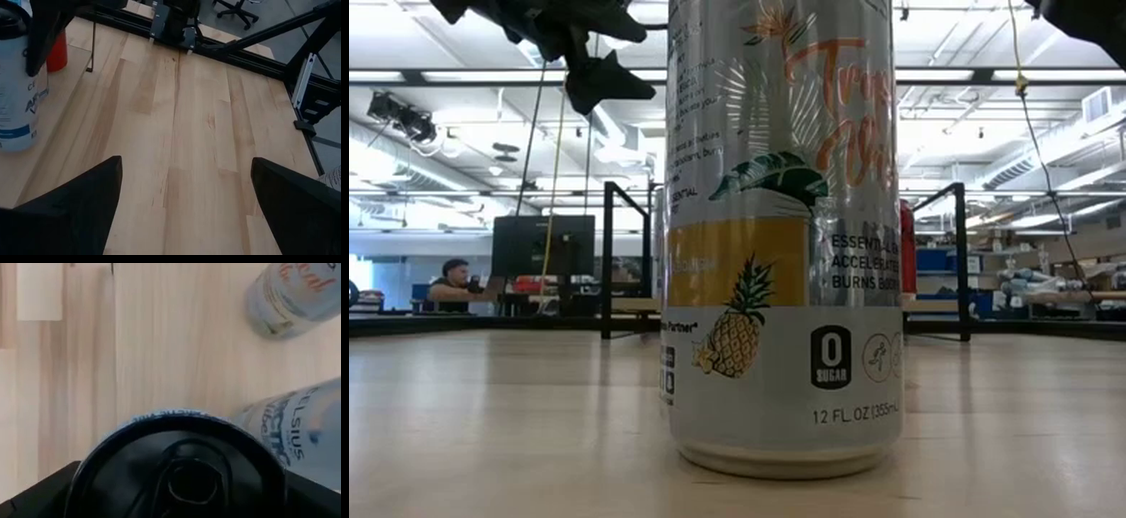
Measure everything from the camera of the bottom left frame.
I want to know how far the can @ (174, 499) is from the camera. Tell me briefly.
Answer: 7.9 cm, roughly.
